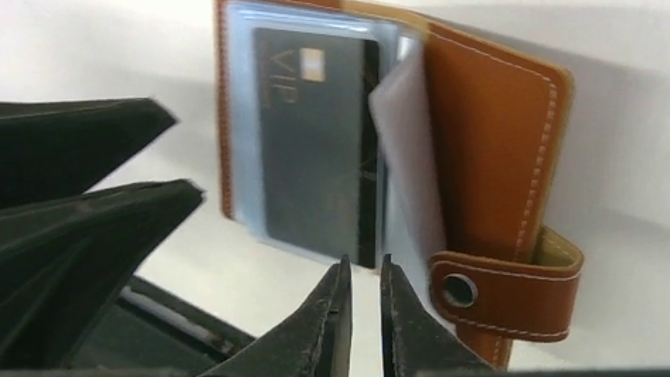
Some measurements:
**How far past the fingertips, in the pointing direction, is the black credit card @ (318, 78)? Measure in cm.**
7.6 cm

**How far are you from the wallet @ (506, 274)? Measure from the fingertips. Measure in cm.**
3.9 cm

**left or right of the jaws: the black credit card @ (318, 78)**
Left

